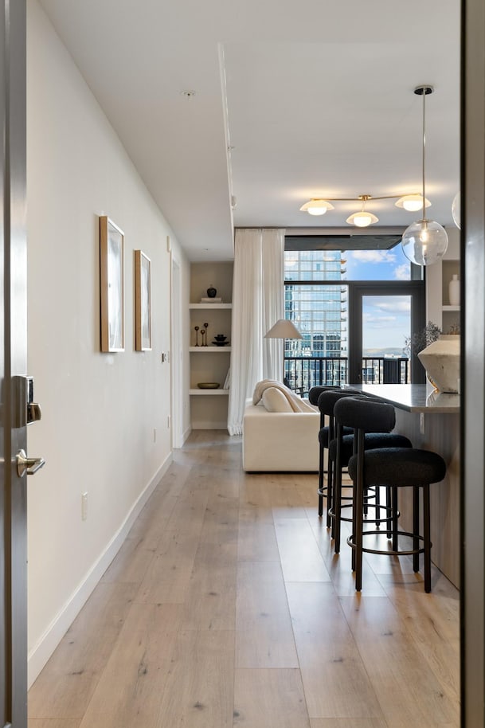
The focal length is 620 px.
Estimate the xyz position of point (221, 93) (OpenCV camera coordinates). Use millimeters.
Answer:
(-103, -1347, 3101)

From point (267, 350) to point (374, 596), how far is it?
18.8ft

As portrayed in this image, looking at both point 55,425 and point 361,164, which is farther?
point 361,164

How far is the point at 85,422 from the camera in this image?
2.95 m

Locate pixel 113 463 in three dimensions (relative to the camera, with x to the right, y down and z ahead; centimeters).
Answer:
(-75, 57, 360)

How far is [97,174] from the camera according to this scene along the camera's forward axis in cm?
320

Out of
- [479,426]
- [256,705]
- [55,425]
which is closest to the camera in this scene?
[479,426]

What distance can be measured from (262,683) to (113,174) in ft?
9.07

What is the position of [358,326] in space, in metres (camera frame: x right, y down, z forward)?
(1.62, -0.53, 8.68)

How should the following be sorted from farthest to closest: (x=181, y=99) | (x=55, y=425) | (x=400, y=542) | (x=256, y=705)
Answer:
(x=400, y=542), (x=181, y=99), (x=55, y=425), (x=256, y=705)

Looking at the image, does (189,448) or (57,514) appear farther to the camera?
(189,448)

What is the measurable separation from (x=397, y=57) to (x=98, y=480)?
2.92m

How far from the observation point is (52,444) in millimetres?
2440

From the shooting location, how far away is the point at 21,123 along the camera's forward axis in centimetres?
136

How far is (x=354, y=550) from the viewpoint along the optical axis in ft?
10.4

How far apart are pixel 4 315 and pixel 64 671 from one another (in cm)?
153

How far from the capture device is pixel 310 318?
876cm

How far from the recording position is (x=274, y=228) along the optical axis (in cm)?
847

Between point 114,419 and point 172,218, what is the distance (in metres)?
2.93

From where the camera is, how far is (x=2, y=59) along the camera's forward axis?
1.23m

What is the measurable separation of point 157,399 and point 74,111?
10.2 ft

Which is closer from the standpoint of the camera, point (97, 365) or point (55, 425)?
point (55, 425)

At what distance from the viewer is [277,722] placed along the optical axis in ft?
6.17
